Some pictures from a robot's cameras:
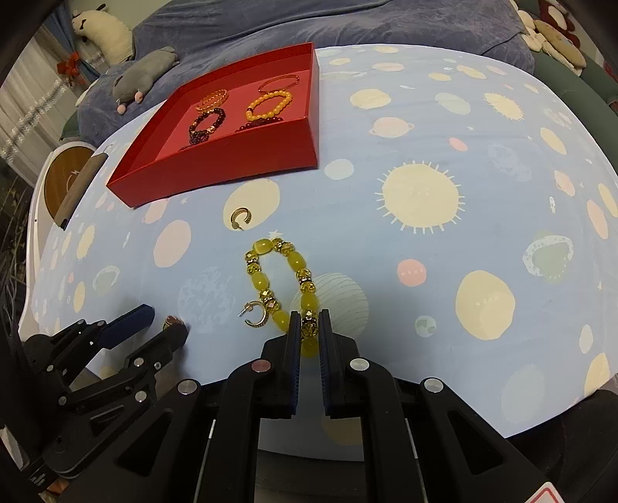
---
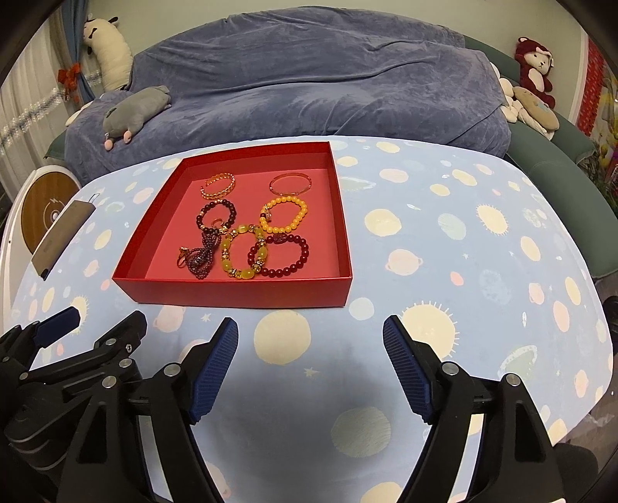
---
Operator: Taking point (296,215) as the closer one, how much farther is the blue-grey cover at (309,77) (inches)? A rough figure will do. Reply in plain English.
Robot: The gap is 25in.
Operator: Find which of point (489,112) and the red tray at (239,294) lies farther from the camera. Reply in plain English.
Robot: Point (489,112) is the more distant one.
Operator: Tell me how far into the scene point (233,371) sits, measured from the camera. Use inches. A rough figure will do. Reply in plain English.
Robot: About 7in.
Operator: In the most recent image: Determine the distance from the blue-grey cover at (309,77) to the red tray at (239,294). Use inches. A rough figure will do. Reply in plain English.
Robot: About 46in apart.
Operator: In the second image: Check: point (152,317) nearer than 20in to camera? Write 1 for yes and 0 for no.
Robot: 1
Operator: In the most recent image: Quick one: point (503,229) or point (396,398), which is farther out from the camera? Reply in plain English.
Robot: Point (503,229).
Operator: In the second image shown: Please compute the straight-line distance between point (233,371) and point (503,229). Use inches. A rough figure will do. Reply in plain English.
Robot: Close to 16in.
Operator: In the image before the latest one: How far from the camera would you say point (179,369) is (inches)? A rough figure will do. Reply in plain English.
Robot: Estimated at 6in.
